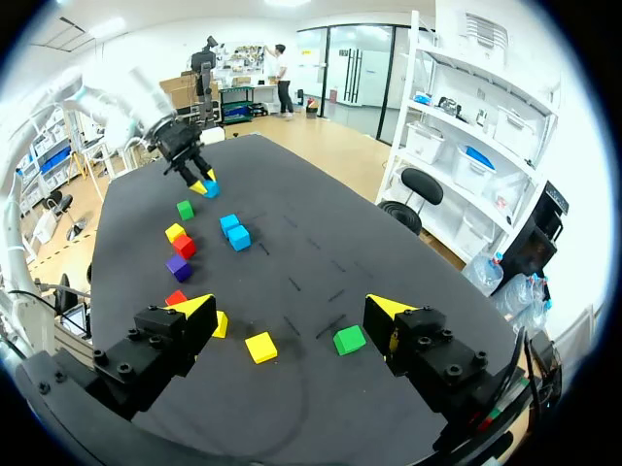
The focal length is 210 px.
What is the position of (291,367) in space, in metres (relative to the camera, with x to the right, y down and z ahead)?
(-0.009, 0.184, 0.221)

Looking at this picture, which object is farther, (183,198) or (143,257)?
(183,198)

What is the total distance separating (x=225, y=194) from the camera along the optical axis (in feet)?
1.602

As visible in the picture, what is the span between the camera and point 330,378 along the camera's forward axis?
0.210m

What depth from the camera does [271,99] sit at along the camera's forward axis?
13.544 feet

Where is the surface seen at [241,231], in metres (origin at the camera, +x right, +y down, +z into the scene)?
(-0.100, 0.010, 0.357)

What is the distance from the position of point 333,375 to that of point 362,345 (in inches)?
2.20

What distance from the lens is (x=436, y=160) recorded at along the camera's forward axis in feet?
4.224

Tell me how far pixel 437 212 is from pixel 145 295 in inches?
75.89

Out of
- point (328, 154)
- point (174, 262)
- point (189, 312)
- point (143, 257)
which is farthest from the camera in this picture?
point (328, 154)

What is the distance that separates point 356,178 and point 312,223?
6.225 ft

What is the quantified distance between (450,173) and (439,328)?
160.6 cm

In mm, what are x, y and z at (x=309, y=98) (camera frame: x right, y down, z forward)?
(264, -2865, 3972)

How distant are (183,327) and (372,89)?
3.897 m

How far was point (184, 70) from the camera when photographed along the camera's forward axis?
2.495 meters

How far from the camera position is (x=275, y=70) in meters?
3.613

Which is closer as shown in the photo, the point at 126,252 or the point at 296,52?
the point at 126,252

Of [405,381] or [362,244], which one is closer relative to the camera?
[405,381]

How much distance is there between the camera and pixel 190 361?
64 mm

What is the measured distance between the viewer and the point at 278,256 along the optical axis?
0.359 meters

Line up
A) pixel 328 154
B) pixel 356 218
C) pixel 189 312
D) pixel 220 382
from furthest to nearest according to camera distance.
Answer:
pixel 328 154 > pixel 356 218 > pixel 220 382 > pixel 189 312

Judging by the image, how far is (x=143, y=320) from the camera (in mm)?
55

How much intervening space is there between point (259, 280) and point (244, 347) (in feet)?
0.373
